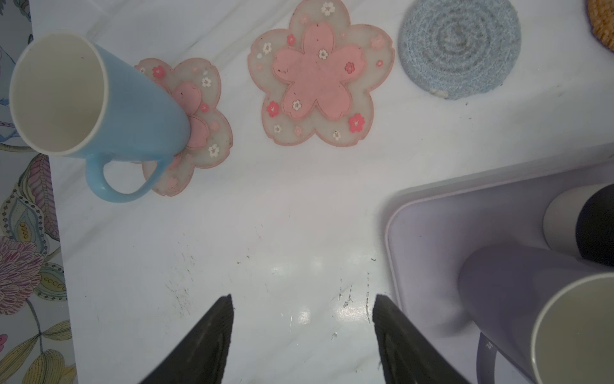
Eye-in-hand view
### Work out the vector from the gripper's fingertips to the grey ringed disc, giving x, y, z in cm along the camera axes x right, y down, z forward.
[15.1, -17.7, 11.3]

